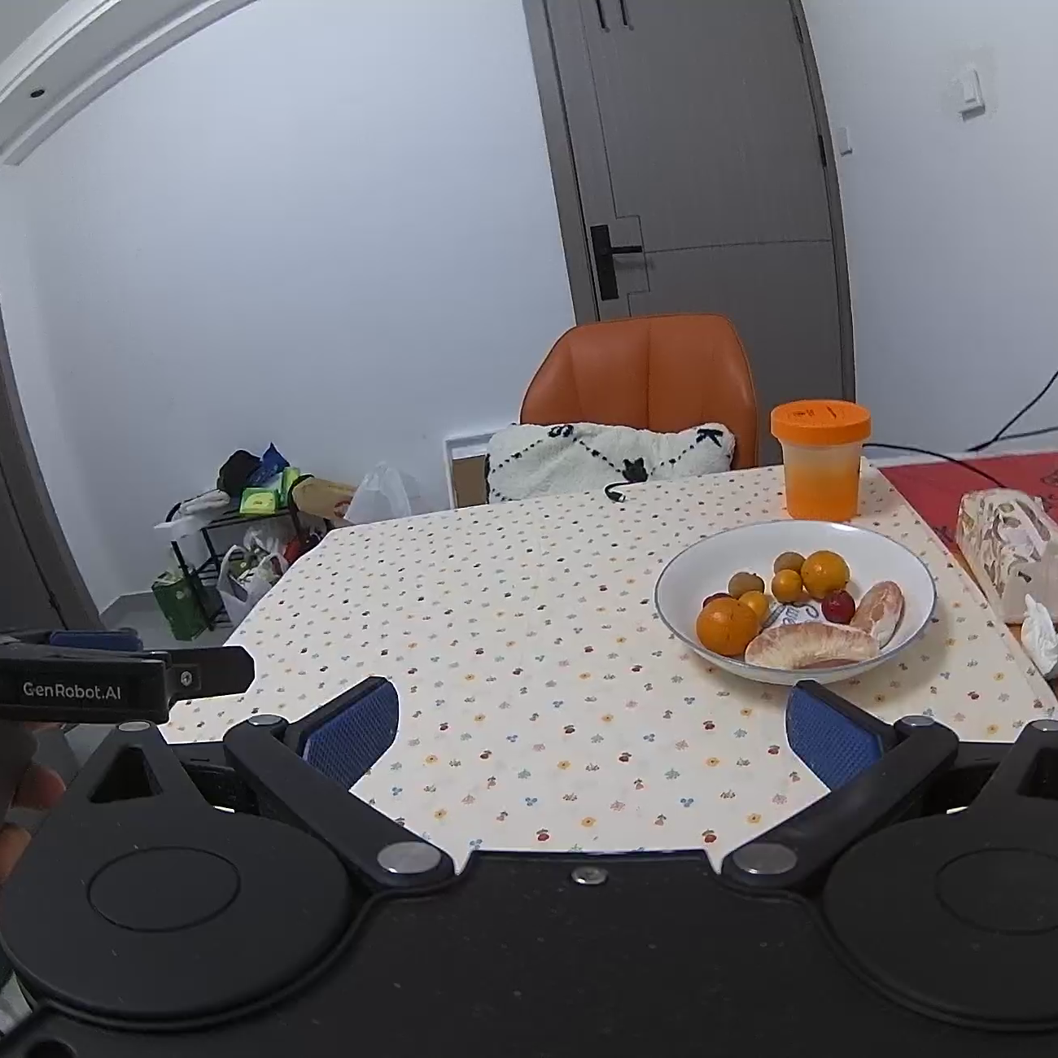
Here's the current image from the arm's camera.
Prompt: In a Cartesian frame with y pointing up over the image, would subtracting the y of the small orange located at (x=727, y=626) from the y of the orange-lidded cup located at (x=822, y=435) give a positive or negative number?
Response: positive

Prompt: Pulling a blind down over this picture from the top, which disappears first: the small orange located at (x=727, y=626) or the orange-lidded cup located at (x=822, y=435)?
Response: the orange-lidded cup

